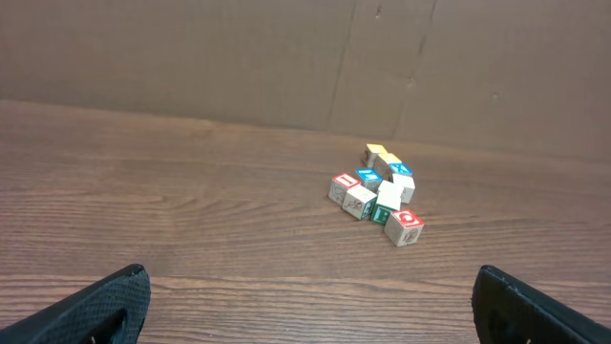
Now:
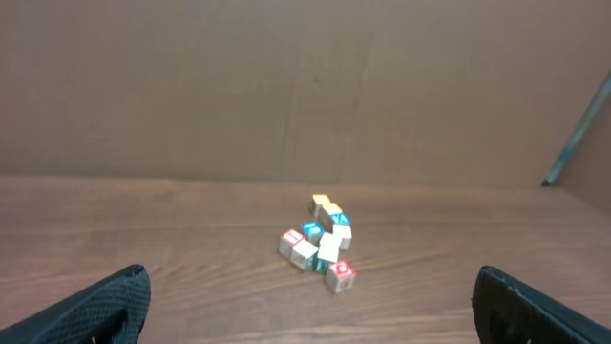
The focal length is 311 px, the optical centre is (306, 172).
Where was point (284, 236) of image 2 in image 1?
[337, 179]
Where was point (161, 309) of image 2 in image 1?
[194, 240]
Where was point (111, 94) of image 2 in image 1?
[150, 16]
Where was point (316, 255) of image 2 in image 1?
[375, 201]
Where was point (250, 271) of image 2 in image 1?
[296, 213]
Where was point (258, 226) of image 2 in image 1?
[304, 171]
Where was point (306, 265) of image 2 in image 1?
[362, 212]
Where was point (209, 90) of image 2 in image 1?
[256, 17]
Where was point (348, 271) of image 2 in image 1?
[415, 221]
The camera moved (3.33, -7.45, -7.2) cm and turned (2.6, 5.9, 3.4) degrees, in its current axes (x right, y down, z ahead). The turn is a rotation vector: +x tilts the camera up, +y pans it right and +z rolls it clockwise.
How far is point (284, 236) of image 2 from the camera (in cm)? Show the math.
In image 1: (337, 179)
Lens distortion: small
Corrected for the turn = (337, 179) rotated by (-2.6, -5.9, -3.4) degrees = (306, 192)
Parallax in y = 192 − 236 = -44 px
Pixels from centre = 192 − 172 = 20 px
Depth = (focal length × move down − pixels from centre × move ahead) ÷ parallax = (311 × (-7.45) − 20 × (-7.2)) ÷ (-44) = (-2316.95 − (-144)) ÷ (-44) = -2172.95 ÷ (-44) = 49.4 cm
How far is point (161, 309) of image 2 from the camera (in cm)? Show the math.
In image 1: (194, 240)
Lens distortion: small
Corrected for the turn = (194, 240) rotated by (-2.6, -5.9, -3.4) degrees = (160, 266)
Parallax in y = 266 − 309 = -43 px
Pixels from centre = 266 − 172 = 94 px
Depth = (focal length × move down − pixels from centre × move ahead) ÷ parallax = (311 × (-7.45) − 94 × (-7.2)) ÷ (-43) = (-2316.95 − (-676.8)) ÷ (-43) = -1640.15 ÷ (-43) = 38.1 cm
